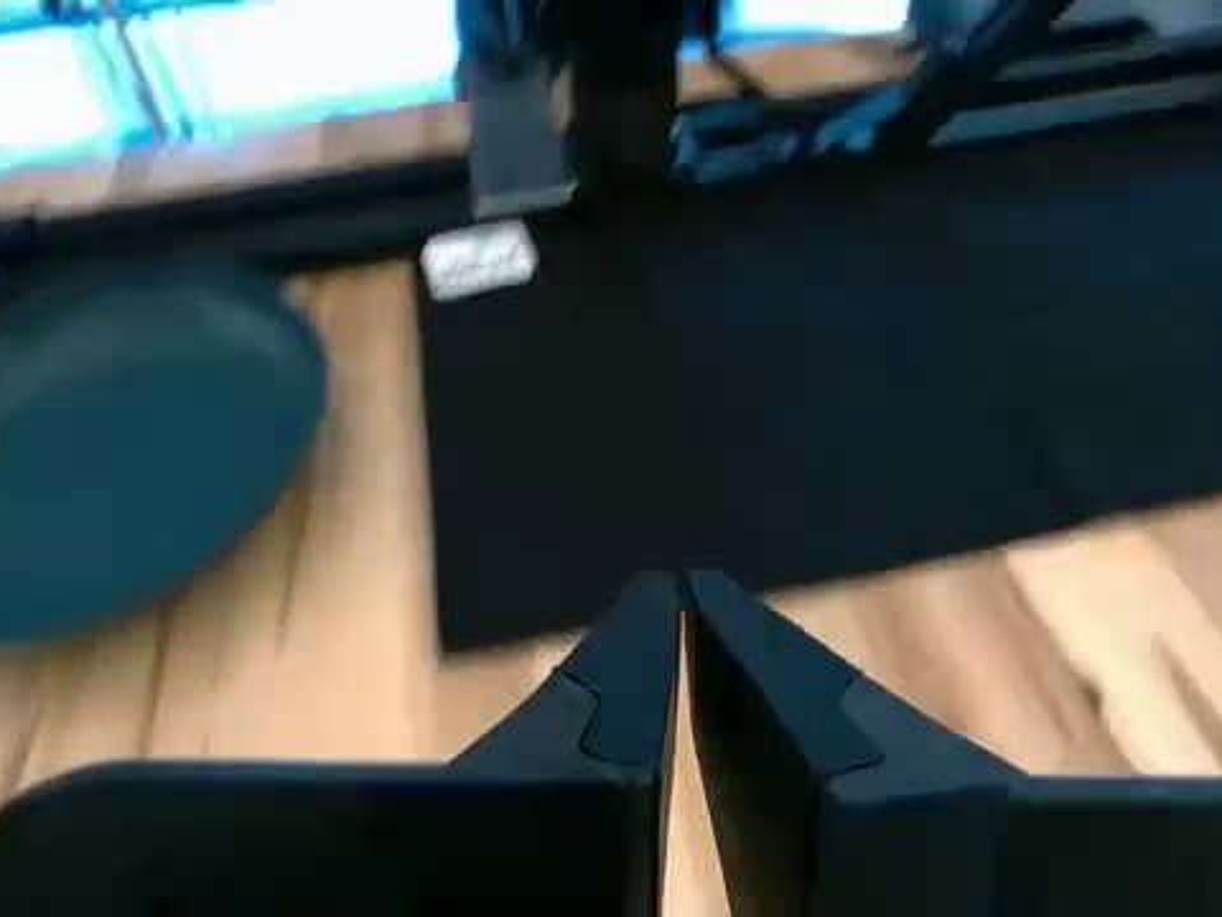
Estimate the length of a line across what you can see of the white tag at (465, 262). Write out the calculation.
True span ≈ 6.1 cm
Edge pixels: (423, 272), (532, 247)
Span in pixels = √((532 - 423)² + (272 - 247)²) = 112 px
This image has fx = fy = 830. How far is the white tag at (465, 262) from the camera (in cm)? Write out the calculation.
Depth = focal length × true span / span in pixels = 830 × 6.1 / 112 = 45.2 cm
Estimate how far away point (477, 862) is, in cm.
3.5
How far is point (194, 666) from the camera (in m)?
0.28
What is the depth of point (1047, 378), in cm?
36.1
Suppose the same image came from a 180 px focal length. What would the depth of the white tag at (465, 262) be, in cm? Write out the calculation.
Depth = focal length × true span / span in pixels = 180 × 6.1 / 112 = 9.8 cm
